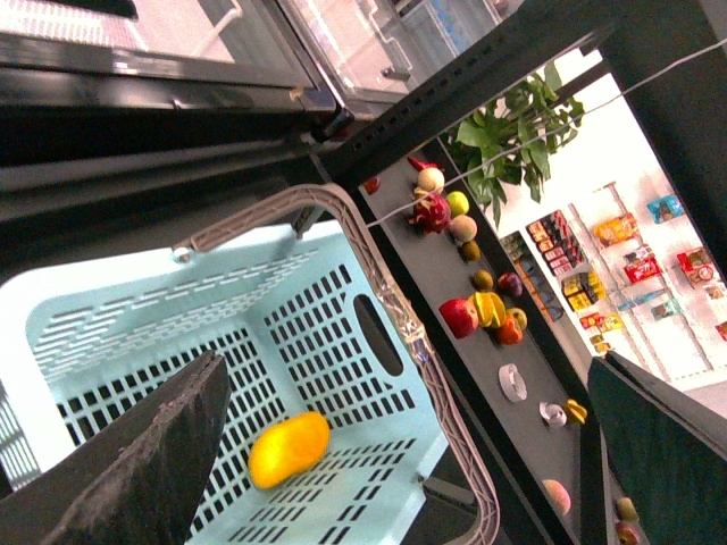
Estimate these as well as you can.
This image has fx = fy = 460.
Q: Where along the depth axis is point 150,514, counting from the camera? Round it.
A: The camera is 3 in from point 150,514.
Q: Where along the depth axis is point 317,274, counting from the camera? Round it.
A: The camera is 23 in from point 317,274.
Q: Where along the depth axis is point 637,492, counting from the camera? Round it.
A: The camera is 3 in from point 637,492.
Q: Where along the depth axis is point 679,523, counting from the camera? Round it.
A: The camera is 3 in from point 679,523.
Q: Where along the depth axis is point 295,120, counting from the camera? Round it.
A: The camera is 28 in from point 295,120.
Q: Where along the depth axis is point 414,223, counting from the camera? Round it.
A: The camera is 48 in from point 414,223.
